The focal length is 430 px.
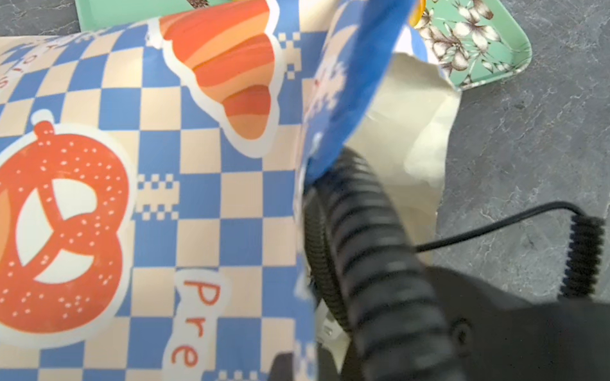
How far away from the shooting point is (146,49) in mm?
162

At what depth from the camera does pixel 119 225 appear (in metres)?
0.152

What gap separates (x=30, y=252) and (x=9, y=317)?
0.020 meters

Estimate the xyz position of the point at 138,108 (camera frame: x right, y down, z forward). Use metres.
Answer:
(-0.062, -0.029, 0.158)

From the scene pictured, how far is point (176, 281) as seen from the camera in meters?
0.146

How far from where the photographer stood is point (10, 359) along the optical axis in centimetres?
14.7

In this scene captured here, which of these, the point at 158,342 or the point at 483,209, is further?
the point at 483,209

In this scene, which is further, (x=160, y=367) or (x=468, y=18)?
(x=468, y=18)

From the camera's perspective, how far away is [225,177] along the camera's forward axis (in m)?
0.151

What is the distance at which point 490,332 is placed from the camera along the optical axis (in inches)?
3.18

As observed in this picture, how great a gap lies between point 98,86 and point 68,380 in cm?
9.5

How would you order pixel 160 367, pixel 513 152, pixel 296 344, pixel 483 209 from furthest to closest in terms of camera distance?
1. pixel 513 152
2. pixel 483 209
3. pixel 160 367
4. pixel 296 344

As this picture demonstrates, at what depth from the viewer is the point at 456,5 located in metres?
0.497

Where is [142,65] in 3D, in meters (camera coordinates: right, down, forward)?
(-0.062, -0.045, 0.160)

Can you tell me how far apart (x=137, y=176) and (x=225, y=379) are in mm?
70

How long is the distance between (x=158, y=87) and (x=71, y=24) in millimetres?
321

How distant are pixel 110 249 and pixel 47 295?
2.5 cm

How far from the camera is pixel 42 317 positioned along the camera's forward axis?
0.148 meters

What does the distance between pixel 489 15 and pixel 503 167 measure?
18.9 cm

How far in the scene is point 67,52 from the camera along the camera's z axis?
0.566ft

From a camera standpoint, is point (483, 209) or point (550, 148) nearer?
point (483, 209)

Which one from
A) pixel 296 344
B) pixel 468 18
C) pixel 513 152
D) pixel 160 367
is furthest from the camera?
pixel 468 18

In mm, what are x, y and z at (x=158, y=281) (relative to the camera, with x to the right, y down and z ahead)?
(-49, 27, 147)
